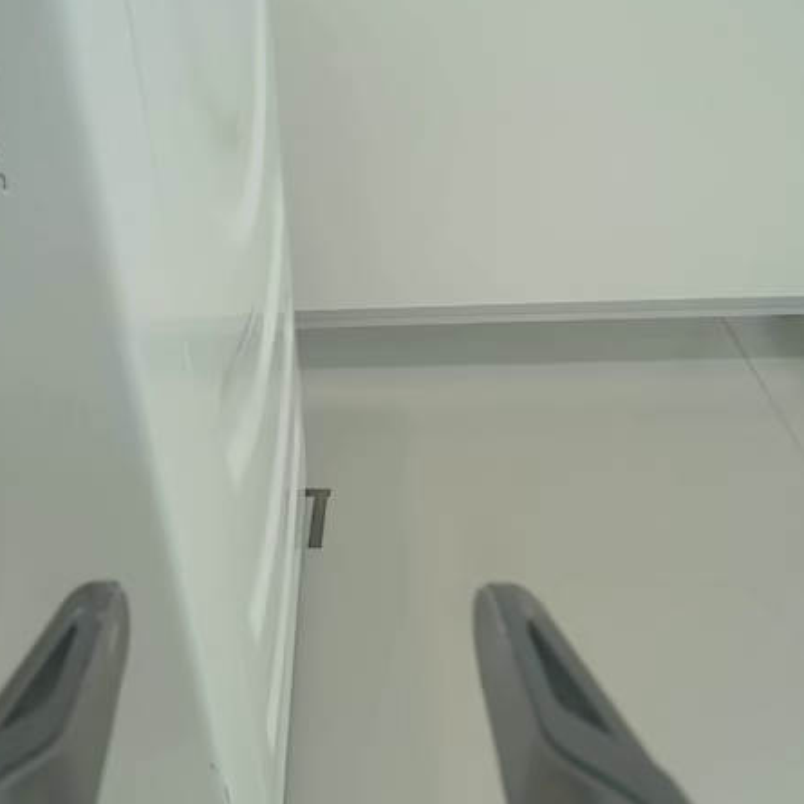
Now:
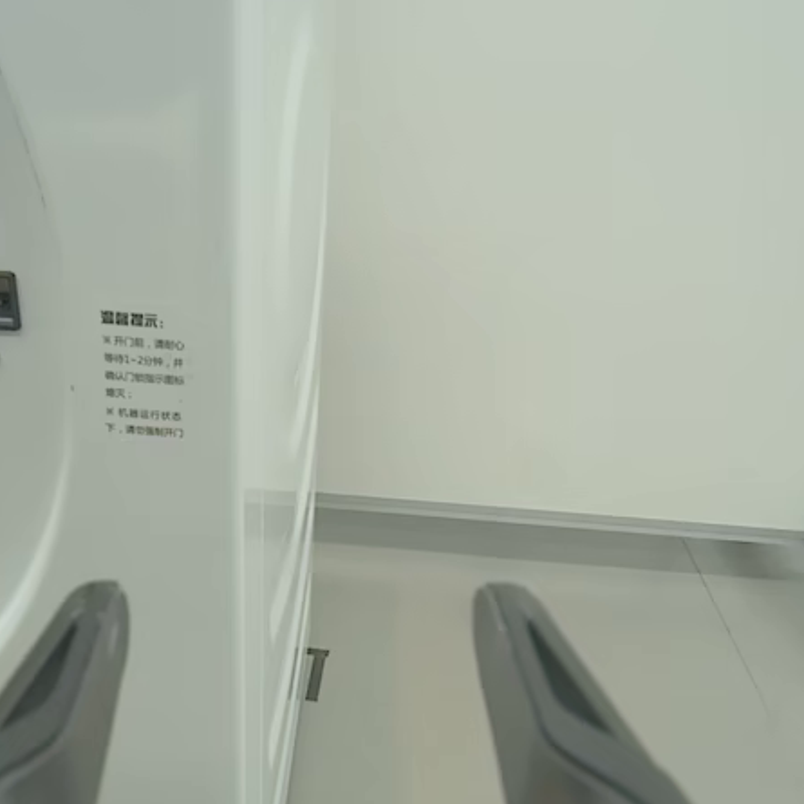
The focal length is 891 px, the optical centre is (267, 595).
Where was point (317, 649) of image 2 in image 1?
[316, 489]
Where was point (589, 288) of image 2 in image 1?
[604, 11]
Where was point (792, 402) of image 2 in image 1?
out of view
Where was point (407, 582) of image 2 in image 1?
[413, 405]
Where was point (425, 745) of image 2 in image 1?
[444, 587]
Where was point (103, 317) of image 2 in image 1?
out of view
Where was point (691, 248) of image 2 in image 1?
out of view
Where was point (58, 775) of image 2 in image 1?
on the gripper
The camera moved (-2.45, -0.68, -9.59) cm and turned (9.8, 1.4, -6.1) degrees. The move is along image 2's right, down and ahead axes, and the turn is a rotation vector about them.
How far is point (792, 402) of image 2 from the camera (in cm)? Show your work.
Same point in image 1: out of view, so can't triangulate
Depth by eye: about 89.9 cm
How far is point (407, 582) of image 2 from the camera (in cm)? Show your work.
Same point in image 1: (413, 405)
Lens distortion: small
Corrected for the turn = (413, 405) rotated by (-9.8, -1.4, 6.1) degrees = (399, 575)
Shift in x = 399 - 407 = -8 px, too small to triangulate
Depth by eye: about 104.0 cm
